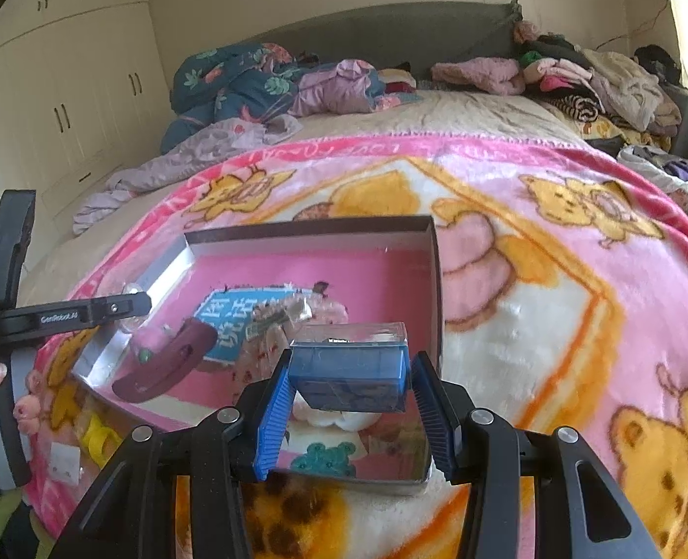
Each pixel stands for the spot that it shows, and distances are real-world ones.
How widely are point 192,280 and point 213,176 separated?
14.56 inches

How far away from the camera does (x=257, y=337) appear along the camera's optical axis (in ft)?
0.60

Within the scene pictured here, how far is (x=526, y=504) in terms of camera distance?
0.334 ft

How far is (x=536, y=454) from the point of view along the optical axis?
5.9 centimetres

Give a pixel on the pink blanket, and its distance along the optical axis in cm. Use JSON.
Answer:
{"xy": [578, 305], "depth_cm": 19.2}

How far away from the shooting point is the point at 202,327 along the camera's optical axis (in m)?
0.22

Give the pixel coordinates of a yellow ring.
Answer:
(98, 440)

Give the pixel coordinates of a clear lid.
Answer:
[352,334]

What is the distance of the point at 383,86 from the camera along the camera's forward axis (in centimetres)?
107.6

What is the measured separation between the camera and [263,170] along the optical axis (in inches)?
22.67

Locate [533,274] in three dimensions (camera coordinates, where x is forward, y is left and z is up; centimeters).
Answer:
(23.0, -16.8, 0.5)

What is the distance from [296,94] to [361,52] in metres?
0.84

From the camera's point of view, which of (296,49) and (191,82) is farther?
(296,49)

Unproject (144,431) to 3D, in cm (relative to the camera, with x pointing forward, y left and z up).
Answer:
(6.4, 5.7, -4.3)

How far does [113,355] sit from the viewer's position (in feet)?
0.77

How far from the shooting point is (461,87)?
124.3 cm

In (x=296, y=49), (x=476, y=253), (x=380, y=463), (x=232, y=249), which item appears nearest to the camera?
(x=380, y=463)

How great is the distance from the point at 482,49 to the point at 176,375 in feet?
6.53

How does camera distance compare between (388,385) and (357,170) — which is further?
(357,170)

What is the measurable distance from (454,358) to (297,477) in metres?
0.13
